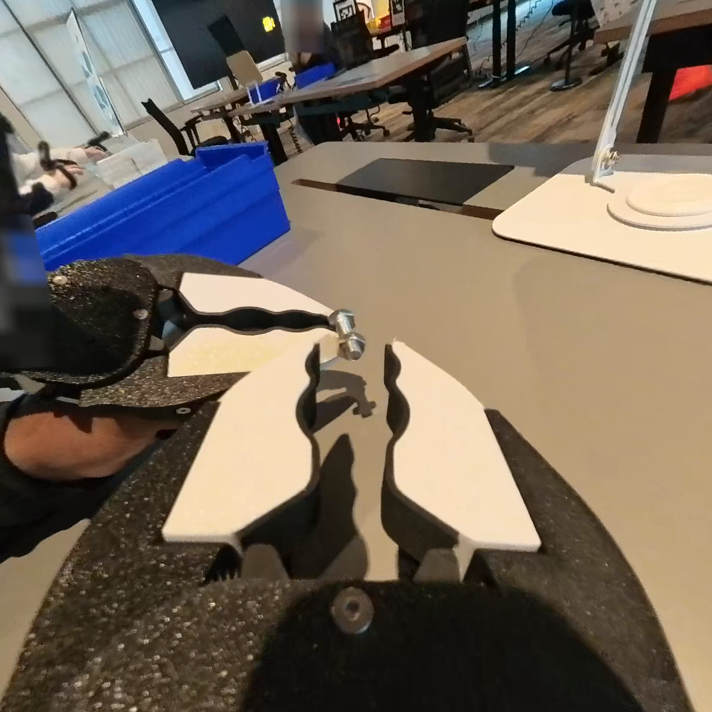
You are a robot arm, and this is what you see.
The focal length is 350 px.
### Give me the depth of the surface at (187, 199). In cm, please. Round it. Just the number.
36

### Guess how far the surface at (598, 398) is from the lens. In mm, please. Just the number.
182

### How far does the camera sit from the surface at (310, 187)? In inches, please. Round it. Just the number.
23

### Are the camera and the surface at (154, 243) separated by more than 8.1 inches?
Yes

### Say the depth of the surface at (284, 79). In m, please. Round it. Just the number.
3.23

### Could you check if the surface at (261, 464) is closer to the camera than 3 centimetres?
No

